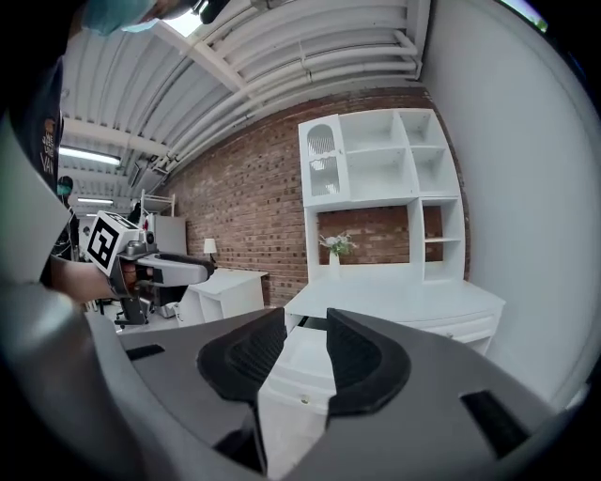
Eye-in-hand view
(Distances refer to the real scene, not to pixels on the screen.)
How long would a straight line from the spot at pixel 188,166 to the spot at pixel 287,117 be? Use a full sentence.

The vector from the spot at pixel 188,166 to the spot at pixel 287,117 has a length of 2.10m.

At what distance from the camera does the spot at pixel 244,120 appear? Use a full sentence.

The picture puts the spot at pixel 244,120 at a depth of 1.45m.

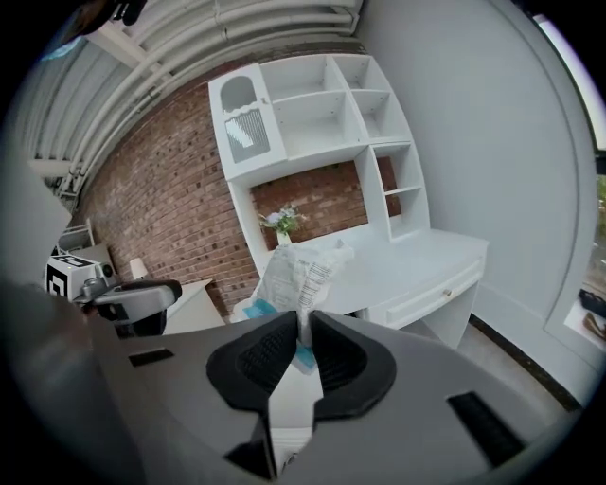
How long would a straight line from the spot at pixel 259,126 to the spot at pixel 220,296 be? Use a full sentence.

The vector from the spot at pixel 259,126 to the spot at pixel 220,296 has a length of 1.26m.

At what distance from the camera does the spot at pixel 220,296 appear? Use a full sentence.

The picture puts the spot at pixel 220,296 at a depth of 1.10m.

